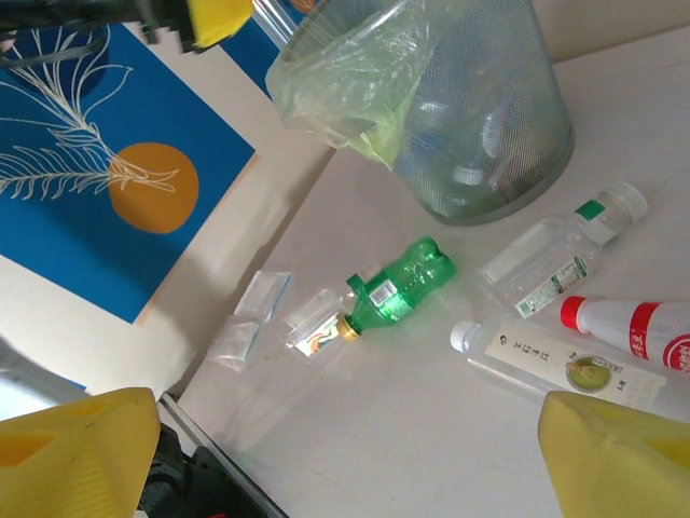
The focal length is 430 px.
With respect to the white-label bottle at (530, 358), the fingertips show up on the left side of the frame.
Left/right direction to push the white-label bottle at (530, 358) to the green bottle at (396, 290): left.
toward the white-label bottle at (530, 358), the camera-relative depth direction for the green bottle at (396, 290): closer
